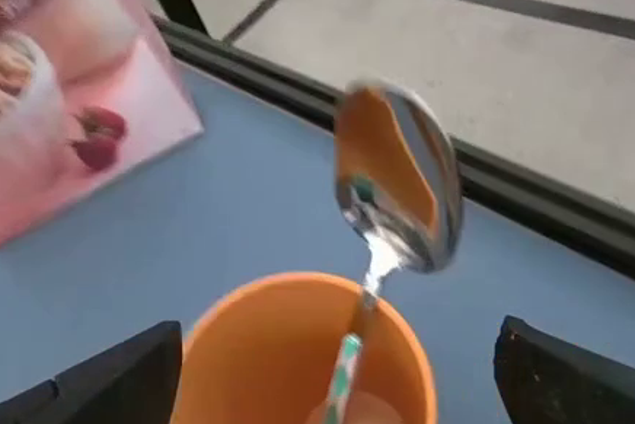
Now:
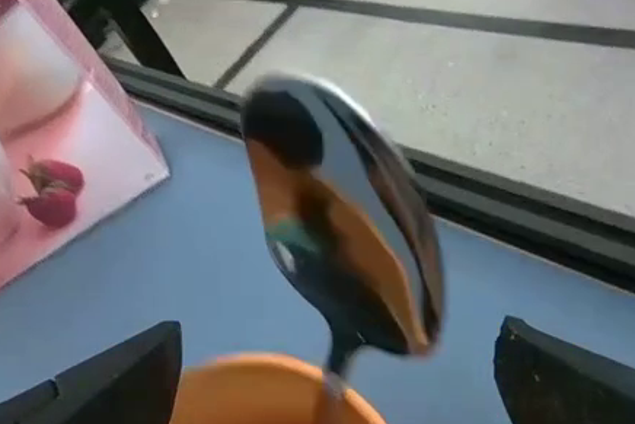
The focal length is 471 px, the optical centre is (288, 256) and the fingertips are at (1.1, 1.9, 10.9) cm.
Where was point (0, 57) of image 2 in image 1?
[70, 12]
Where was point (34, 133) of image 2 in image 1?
[89, 83]
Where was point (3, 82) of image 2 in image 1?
[70, 35]
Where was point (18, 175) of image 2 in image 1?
[71, 120]
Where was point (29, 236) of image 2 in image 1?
[74, 176]
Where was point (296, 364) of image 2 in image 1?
[335, 279]
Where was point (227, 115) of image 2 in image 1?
[254, 77]
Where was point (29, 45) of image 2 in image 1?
[96, 3]
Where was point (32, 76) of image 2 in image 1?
[95, 31]
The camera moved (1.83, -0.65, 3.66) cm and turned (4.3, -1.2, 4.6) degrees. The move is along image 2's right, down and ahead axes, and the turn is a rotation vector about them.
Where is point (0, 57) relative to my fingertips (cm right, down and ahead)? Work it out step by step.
Same point in image 1: (70, 12)
Lens distortion: small
Corrected for the turn = (70, 12) rotated by (-4.3, 1.2, -4.6) degrees = (72, 74)
Parallax in x = 72 - 0 = 72 px
Pixels from centre = 72 - 288 = -216 px
Depth = (focal length * move right - pixels from centre * move ahead) / parallax = (471 * 1.83 - (-216) * 3.66) / 72 = (861.93 - (-790.56)) / 72 = 1652.49 / 72 = 23.0 cm
Right of the camera ~ -14.3 cm
Down from the camera ~ -9.8 cm
From the fingertips = (right, down, depth) - fingertips = (-14.3, -9.8, 23.0) - (1.1, 1.9, 10.9) = (-15.4, -11.7, 12.1) cm
Would the fingertips close on that exact spot? no
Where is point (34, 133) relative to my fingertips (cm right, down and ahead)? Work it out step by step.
Same point in image 1: (89, 83)
Lens distortion: small
Corrected for the turn = (89, 83) rotated by (-4.3, 1.2, -4.6) degrees = (94, 139)
Parallax in x = 94 - 34 = 60 px
Pixels from centre = 94 - 288 = -194 px
Depth = (focal length * move right - pixels from centre * move ahead) / parallax = (471 * 1.83 - (-194) * 3.66) / 60 = (861.93 - (-710.04)) / 60 = 1571.97 / 60 = 26.2 cm
Right of the camera ~ -14.3 cm
Down from the camera ~ -6.9 cm
From the fingertips = (right, down, depth) - fingertips = (-14.3, -6.9, 26.2) - (1.1, 1.9, 10.9) = (-15.4, -8.8, 15.3) cm
Would the fingertips close on that exact spot? no
